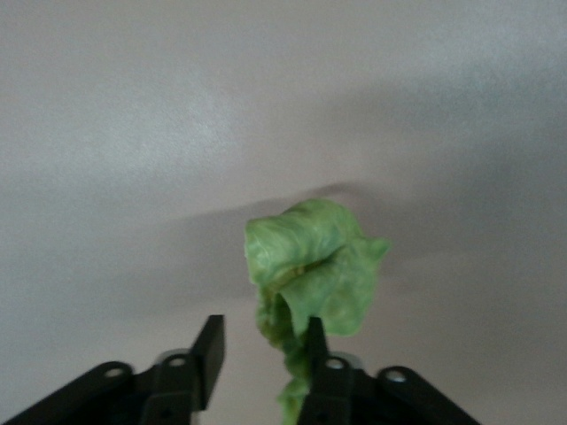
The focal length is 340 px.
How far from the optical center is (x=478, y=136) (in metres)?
0.24

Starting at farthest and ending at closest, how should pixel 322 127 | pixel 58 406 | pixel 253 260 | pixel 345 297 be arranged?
pixel 322 127, pixel 345 297, pixel 253 260, pixel 58 406

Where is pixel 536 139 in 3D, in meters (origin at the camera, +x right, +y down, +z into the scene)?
(0.173, -0.053, 0.236)

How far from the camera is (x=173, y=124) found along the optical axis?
0.24 m

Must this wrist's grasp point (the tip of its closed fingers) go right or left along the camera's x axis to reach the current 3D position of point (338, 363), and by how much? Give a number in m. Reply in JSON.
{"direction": "right", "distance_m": 0.028}

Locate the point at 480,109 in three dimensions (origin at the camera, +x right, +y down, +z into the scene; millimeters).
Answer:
(133, -73, 232)

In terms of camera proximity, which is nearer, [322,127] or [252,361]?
[322,127]

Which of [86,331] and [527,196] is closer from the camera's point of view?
[527,196]

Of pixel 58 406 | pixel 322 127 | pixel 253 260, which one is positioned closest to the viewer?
pixel 58 406

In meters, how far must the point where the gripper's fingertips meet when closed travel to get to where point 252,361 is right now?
0.12

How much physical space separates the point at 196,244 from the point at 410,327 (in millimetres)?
175

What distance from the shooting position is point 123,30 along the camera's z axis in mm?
227

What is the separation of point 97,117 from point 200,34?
0.303ft

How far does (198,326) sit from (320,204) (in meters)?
0.15

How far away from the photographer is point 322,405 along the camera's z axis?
0.290 ft

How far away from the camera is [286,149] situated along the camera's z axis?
0.788 ft

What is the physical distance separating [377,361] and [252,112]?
0.21m

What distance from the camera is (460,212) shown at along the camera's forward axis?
0.806 feet

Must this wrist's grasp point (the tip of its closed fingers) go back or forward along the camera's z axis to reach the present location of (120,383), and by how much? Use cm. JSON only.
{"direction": "back", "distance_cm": 6.0}

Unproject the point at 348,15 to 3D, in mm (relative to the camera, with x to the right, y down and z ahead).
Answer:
(40, -130, 221)

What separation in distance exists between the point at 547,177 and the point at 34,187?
0.37 metres

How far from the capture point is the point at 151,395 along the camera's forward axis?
9.3 centimetres

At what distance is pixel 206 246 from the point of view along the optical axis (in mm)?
257

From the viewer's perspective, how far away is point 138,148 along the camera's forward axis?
244mm

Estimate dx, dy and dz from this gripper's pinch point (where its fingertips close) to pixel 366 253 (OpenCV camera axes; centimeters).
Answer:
(5.6, -4.1, 3.2)

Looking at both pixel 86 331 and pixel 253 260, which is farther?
pixel 86 331

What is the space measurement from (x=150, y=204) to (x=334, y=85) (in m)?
0.16
